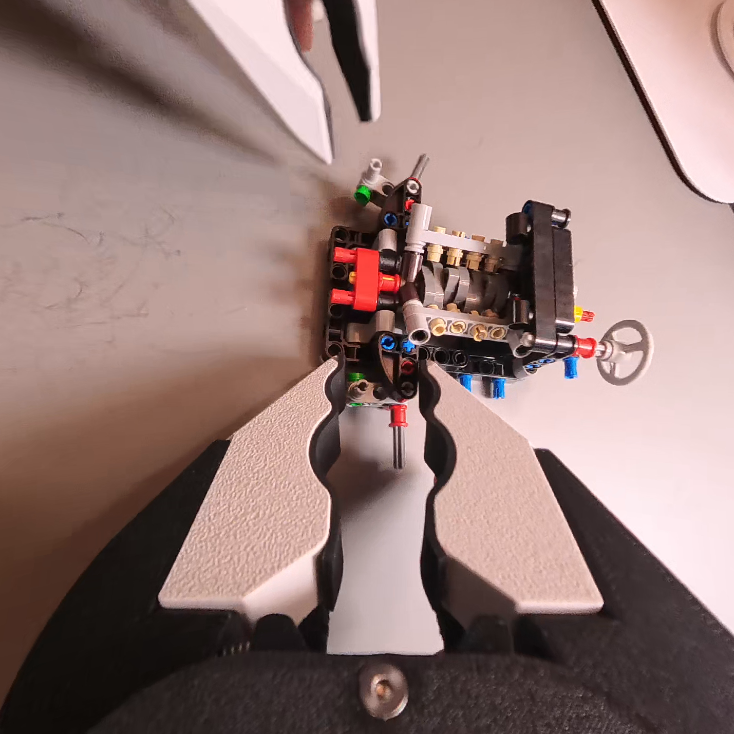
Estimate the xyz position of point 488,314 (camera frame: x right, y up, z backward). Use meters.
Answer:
(0.045, 0.019, -0.153)

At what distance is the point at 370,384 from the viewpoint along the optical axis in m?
0.148

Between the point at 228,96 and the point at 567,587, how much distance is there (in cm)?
21.6

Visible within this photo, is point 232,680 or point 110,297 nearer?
point 232,680

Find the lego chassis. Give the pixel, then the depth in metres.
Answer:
(448,292), 0.153 metres

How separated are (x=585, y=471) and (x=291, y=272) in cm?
15.6

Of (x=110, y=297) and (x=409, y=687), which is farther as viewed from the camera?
(x=110, y=297)

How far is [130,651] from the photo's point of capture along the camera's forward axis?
55mm

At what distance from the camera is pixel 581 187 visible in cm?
21.9

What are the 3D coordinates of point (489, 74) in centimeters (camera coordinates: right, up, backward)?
(6.4, 14.9, -22.4)

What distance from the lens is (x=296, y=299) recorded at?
0.173m

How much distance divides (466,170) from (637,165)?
0.105 meters

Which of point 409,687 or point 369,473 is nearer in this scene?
point 409,687

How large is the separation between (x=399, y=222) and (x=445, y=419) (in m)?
0.090

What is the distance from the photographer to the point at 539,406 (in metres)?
0.183

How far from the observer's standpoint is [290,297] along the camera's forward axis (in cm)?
17.3

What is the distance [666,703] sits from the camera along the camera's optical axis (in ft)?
0.153

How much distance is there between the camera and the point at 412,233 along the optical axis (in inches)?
5.88
